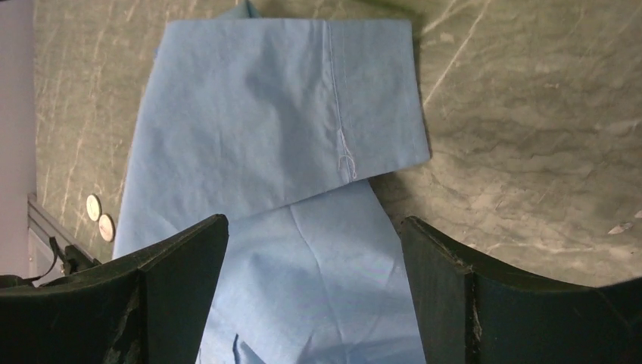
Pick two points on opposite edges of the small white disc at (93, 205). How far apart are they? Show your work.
True span ≈ 4.3 cm
Endpoints: (93, 194), (93, 221)
Span in pixels = 221 - 194 = 27 px
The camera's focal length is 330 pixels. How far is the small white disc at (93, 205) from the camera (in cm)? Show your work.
Distance = focal length × true span / span in pixels = 330 × 4.3 / 27 = 52.6 cm
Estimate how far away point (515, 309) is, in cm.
6.0
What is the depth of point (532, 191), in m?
0.191
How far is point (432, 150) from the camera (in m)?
0.220
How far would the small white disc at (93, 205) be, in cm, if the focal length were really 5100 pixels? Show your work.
Distance = focal length × true span / span in pixels = 5100 × 4.3 / 27 = 812.2 cm
